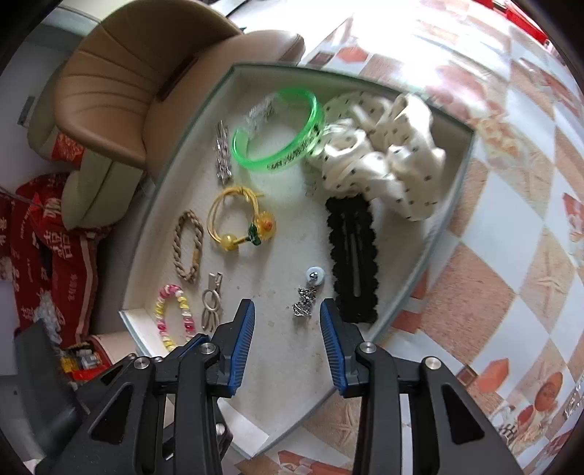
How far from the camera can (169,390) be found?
2.54 inches

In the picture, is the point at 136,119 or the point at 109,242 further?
the point at 109,242

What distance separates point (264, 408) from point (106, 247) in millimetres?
1802

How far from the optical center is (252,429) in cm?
15.7

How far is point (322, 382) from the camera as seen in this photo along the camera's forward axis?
0.142 meters

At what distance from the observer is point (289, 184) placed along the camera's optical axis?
158 mm

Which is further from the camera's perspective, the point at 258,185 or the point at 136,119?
the point at 136,119

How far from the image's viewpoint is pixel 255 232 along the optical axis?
146mm

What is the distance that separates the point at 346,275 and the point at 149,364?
0.386 feet

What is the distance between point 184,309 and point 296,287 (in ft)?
0.357

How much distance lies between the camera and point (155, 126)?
0.465 meters

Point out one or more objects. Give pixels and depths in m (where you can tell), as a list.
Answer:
- earring (305, 300): 0.149 m
- tray (419, 263): 0.102 m
- scrunchie (383, 154)
- snap clip (352, 251): 0.134 m
- bench (243, 61)

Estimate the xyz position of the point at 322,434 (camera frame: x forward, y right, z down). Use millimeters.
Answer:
(140, 30, 155)

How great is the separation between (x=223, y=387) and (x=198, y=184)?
0.593ft

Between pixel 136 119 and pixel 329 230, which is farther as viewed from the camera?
pixel 136 119

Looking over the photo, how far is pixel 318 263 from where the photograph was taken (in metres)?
0.148

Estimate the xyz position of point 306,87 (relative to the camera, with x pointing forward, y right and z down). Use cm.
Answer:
(14.1, 1.6, -12.6)

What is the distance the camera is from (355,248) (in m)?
0.133
